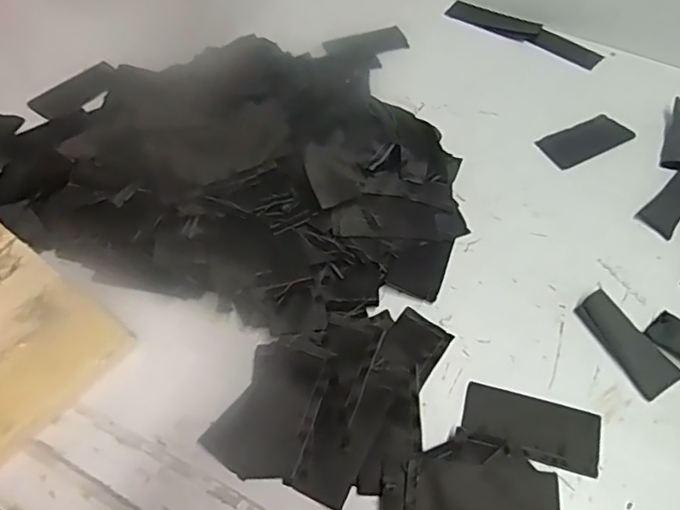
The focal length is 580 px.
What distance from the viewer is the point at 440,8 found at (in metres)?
0.889

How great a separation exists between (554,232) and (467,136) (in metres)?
0.168

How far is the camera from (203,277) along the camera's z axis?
1.797 ft

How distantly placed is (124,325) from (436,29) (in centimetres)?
61.6

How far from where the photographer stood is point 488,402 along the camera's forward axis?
513 mm

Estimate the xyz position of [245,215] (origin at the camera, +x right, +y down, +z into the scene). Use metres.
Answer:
(-0.088, -0.037, 0.543)

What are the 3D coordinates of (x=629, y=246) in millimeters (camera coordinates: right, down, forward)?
(314, -9, 609)

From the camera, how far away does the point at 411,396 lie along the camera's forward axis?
1.662 ft

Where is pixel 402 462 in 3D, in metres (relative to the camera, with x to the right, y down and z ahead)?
(0.051, 0.167, 0.466)

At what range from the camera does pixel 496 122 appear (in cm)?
73.1

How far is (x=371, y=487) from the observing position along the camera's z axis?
464 mm

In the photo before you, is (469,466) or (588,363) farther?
(588,363)

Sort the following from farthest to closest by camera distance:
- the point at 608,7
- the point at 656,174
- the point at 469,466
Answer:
the point at 608,7 > the point at 656,174 > the point at 469,466

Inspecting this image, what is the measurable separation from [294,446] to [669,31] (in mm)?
721

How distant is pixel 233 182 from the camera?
55.7 centimetres

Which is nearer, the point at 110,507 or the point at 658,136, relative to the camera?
the point at 110,507

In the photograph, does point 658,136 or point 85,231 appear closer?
point 85,231

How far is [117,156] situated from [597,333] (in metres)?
0.499

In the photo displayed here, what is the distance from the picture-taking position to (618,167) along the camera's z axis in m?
0.677

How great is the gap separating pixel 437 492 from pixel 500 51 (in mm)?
632

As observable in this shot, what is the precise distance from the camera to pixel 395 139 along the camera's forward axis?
2.032ft

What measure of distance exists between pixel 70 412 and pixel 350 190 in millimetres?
319

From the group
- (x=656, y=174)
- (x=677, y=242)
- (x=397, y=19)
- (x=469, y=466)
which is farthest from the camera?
(x=397, y=19)
